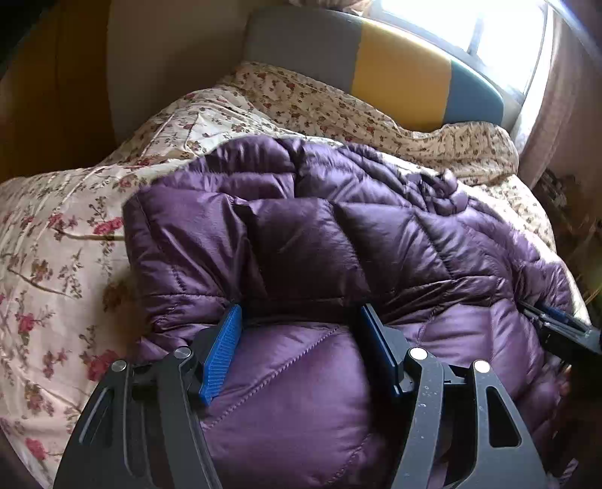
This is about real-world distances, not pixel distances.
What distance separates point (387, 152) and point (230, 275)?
753 mm

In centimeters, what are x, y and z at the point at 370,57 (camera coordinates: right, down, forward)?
(23.2, -64.1, 54.0)

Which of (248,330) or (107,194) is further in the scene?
(107,194)

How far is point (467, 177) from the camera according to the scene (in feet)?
2.291

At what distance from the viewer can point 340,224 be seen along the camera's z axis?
11.7 cm

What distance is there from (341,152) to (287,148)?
6.4 cm

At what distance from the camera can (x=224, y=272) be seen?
0.103 metres

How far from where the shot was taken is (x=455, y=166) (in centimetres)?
71.9

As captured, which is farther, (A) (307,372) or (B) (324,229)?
(B) (324,229)

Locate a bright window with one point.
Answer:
(489,34)

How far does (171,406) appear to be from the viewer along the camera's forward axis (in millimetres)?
46

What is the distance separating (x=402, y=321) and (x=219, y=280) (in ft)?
0.307

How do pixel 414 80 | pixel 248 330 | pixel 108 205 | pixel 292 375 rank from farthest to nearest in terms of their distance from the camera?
pixel 414 80 > pixel 108 205 > pixel 248 330 > pixel 292 375

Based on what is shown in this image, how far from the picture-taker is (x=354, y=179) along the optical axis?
0.163m

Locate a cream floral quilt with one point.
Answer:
(67, 233)

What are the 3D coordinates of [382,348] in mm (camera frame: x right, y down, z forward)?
(30, 36, 77)

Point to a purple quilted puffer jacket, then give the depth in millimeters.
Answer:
[320, 233], 111 millimeters

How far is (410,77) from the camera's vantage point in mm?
569

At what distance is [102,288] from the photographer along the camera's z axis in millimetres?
119

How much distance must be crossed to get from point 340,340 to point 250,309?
45 millimetres
